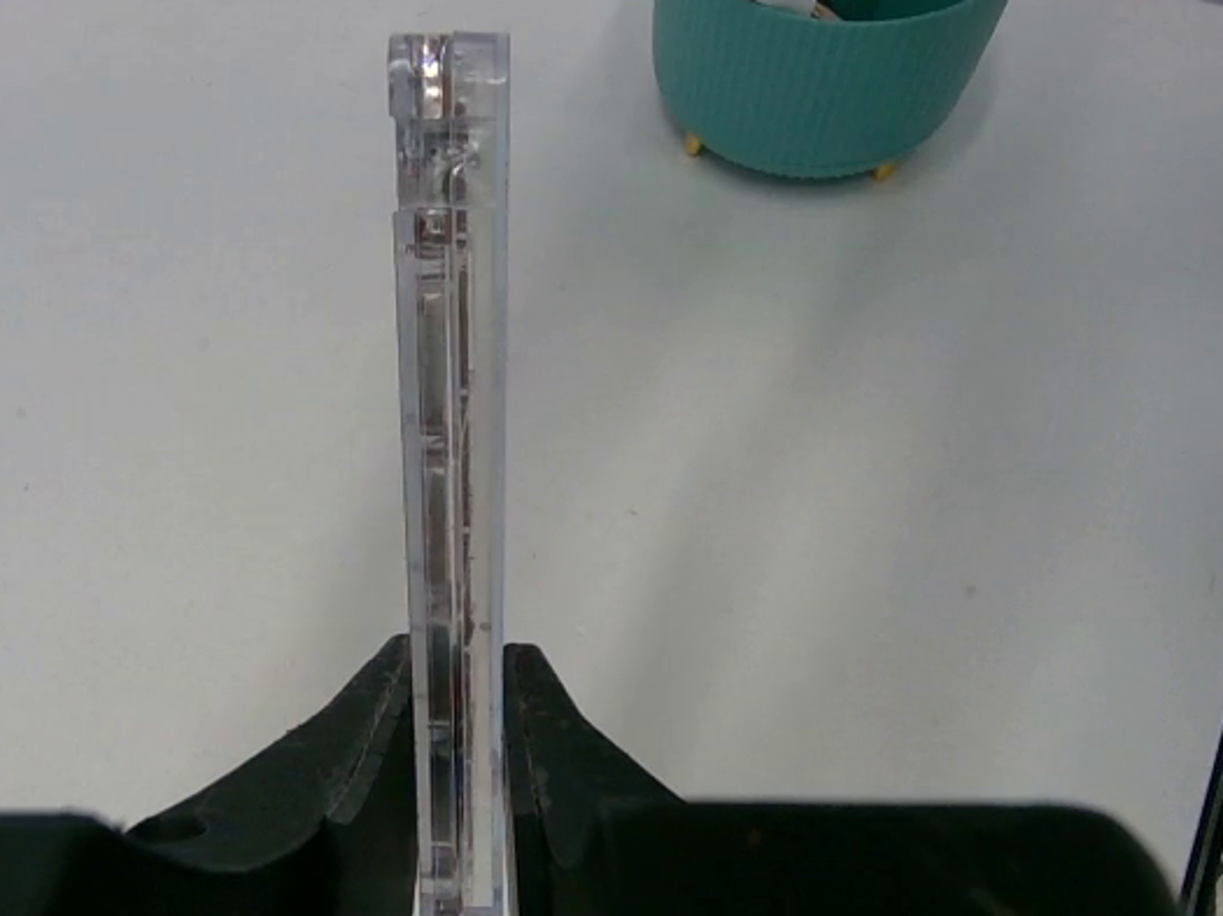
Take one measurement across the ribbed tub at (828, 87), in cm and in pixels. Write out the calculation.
Real size ≈ 13.0 cm
Edges: (658, 82), (967, 82)
Size in the image = 967 − 658 = 309 px
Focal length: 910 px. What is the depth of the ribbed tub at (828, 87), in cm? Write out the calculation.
Distance from the camera = focal length × real size ÷ size in the image = 910 × 13.0 ÷ 309 = 38.3 cm
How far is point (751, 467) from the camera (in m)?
0.366
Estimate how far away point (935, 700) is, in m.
0.324
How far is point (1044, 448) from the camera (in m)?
0.362
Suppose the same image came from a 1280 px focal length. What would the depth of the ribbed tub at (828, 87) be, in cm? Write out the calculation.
Distance from the camera = focal length × real size ÷ size in the image = 1280 × 13.0 ÷ 309 = 53.9 cm
